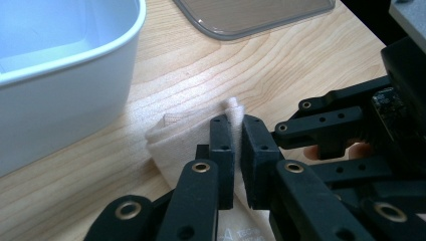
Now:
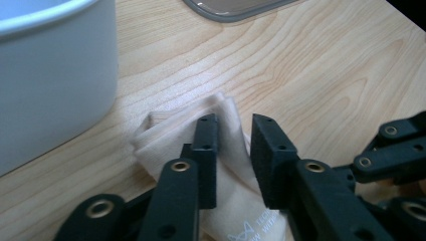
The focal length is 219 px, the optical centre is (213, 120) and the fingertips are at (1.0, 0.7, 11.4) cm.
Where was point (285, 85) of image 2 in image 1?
[272, 101]
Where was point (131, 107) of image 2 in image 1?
[137, 112]
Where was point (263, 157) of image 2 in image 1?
[248, 157]
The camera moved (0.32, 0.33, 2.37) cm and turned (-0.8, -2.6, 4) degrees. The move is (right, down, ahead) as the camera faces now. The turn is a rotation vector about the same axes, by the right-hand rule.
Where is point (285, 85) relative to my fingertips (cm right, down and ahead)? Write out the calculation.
In image 1: (272, 101)
Lens distortion: small
Corrected for the turn = (272, 101) rotated by (0.8, 2.6, -4) degrees = (281, 93)
Parallax in y = 93 - 85 = 8 px, too small to triangulate
Estimated depth ≈ 18.6 cm
Right of the camera = (x - centre x) · depth / focal length = (285 - 213) · 18.6 / 219 = 6.1 cm
Down from the camera = (y - centre y) · depth / focal length = (85 - 120) · 18.6 / 219 = -3.0 cm
From the fingertips = (right, down, depth) - fingertips = (6.1, -3.0, 18.6) - (1.0, 0.7, 11.4) = (5.1, -3.7, 7.2) cm
If I closed now, would that point be between the fingertips? no
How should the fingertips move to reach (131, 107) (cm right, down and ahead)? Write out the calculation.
In image 1: (137, 112)
Lens distortion: small
Corrected for the turn = (137, 112) rotated by (0.8, 2.6, -4) degrees = (147, 114)
Parallax in x = 147 - 131 = 16 px
Pixels from centre = 147 - 213 = -66 px
Depth = (focal length · move right - pixels from centre · move ahead) / parallax = (219 · 0.32 - (-66) · 2.37) / 16 = (70.08 - (-156.42)) / 16 = 226.5 / 16 = 14.2 cm
Right of the camera = (x - centre x) · depth / focal length = (131 - 213) · 14.2 / 219 = -5.3 cm
Down from the camera = (y - centre y) · depth / focal length = (107 - 120) · 14.2 / 219 = -0.8 cm
From the fingertips = (right, down, depth) - fingertips = (-5.3, -0.8, 14.2) - (1.0, 0.7, 11.4) = (-6.3, -1.5, 2.8) cm
If I closed now, would that point be between the fingertips? no
